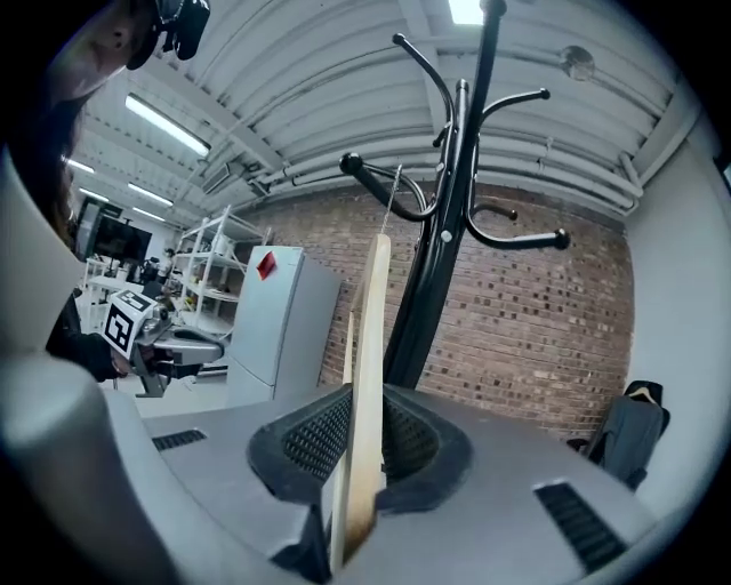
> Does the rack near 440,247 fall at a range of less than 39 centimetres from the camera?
yes
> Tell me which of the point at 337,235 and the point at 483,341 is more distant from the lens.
point at 337,235
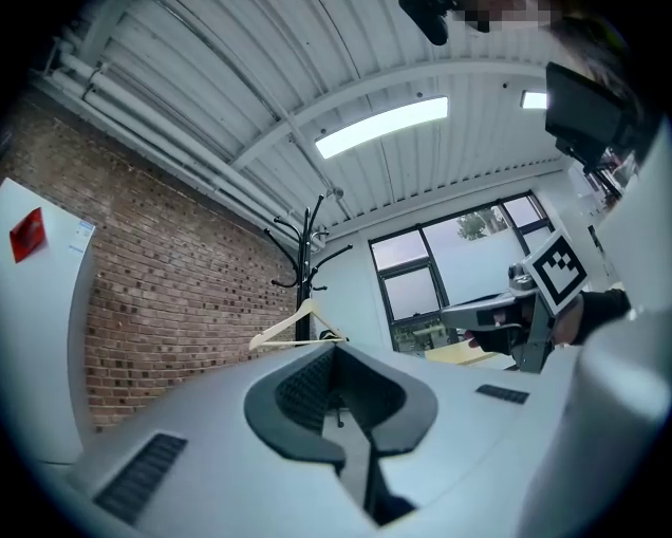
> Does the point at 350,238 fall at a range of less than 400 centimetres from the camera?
yes
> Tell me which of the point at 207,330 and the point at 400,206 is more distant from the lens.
point at 400,206
